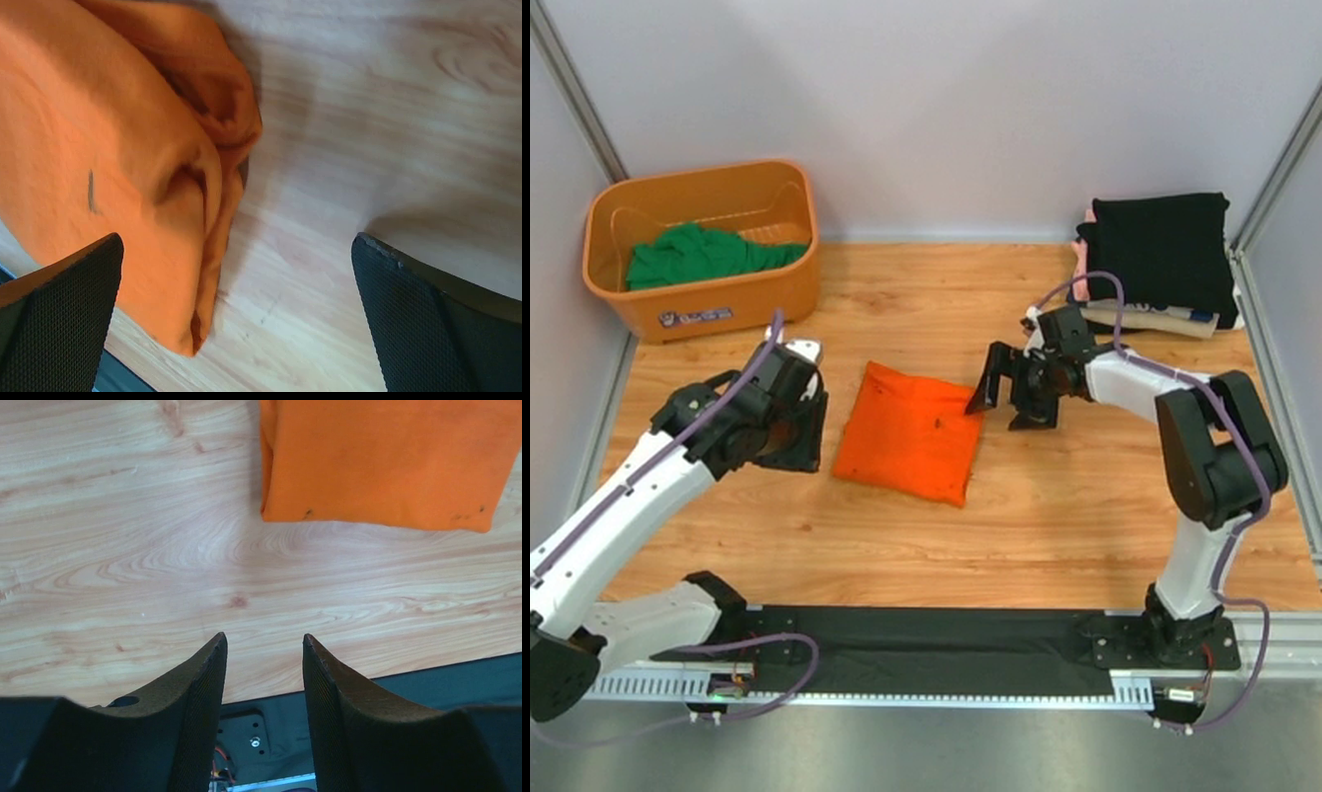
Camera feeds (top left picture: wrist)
pixel (0, 324) vs pixel (400, 5) nearer = pixel (0, 324)
pixel (400, 5) ↔ pixel (170, 280) distance (centimetres) = 14.9
far object pixel (421, 113) vs pixel (170, 280) = pixel (170, 280)
closer: pixel (255, 340) or pixel (148, 189) = pixel (148, 189)
pixel (392, 320) z distance from camera (centimetres) = 11.4
true distance pixel (0, 324) to pixel (255, 340) (centimetres) = 18.0
